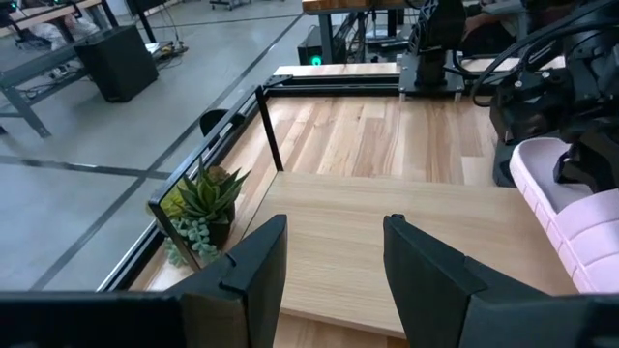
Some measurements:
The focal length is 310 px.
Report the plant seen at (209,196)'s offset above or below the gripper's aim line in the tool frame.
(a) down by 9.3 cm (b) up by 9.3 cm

a

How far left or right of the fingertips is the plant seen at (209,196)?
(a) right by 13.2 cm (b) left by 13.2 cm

b

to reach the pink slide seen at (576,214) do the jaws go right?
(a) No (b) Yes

b

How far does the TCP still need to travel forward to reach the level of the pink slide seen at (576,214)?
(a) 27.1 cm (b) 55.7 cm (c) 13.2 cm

c

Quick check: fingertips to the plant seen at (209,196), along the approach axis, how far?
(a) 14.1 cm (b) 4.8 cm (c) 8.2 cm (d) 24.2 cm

d

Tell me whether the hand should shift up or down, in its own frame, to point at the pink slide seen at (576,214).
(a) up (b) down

b

